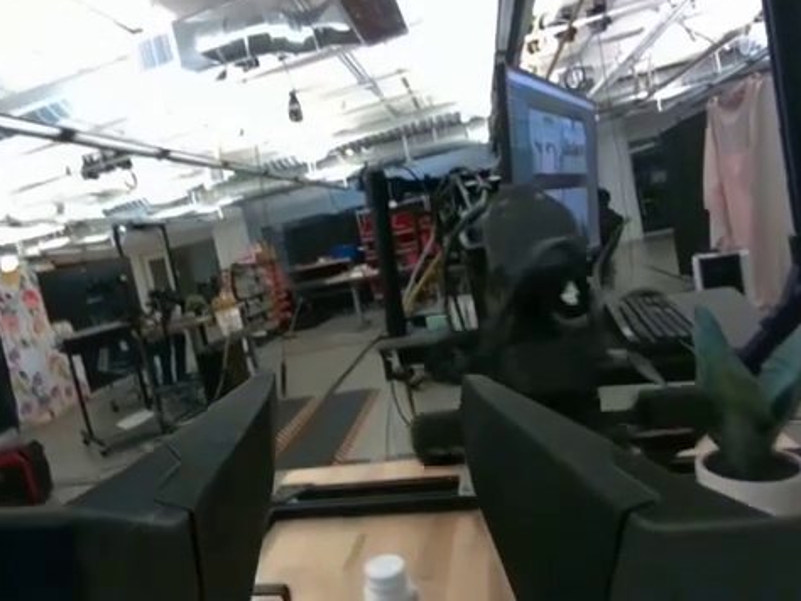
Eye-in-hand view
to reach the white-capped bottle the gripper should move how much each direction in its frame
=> 42 mm right; 328 mm down; 278 mm forward.
